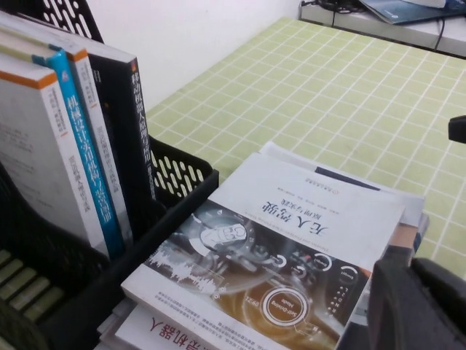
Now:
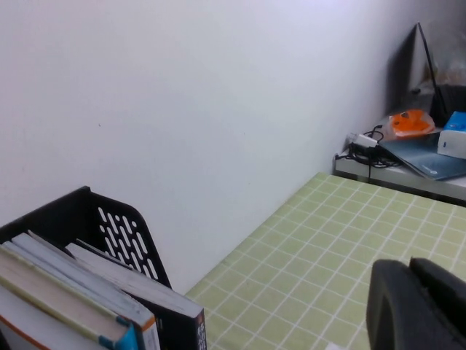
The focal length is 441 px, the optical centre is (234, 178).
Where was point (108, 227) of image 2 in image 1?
[51, 15]
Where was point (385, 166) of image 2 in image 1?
[349, 12]
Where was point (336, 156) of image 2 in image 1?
[302, 2]
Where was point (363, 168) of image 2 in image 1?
[328, 15]
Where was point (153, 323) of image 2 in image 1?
[85, 57]
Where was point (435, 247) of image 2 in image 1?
[383, 79]
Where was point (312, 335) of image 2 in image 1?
[257, 145]
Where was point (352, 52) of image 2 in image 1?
out of view
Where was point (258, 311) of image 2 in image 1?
[209, 128]
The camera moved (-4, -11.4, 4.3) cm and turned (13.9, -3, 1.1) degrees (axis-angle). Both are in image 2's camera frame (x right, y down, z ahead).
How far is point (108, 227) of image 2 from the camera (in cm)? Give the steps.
Match in image 1: (51, 15)
Lens distortion: small
With the camera's turn undone = (51, 15) rotated by (-13.9, 3, -1.1) degrees = (85, 134)
Shift in y = 134 − 227 = -93 px
Pixels from centre = 134 − 178 = -44 px
Depth = (focal length × move down − pixels from centre × move ahead) ÷ shift = (441 × (-11.4) − (-44) × 4.3) ÷ (-93) = (-5027.4 − (-189.2)) ÷ (-93) = -4838.2 ÷ (-93) = 52.0 cm
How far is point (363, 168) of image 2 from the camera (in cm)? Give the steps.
Match in image 1: (328, 15)
Lens distortion: small
With the camera's turn undone = (328, 15) rotated by (-13.9, 3, -1.1) degrees = (344, 126)
Shift in y = 126 − 168 = -42 px
Pixels from centre = 126 − 178 = -52 px
Depth = (focal length × move down − pixels from centre × move ahead) ÷ shift = (441 × (-11.4) − (-52) × 4.3) ÷ (-42) = (-5027.4 − (-223.6)) ÷ (-42) = -4803.8 ÷ (-42) = 114.4 cm
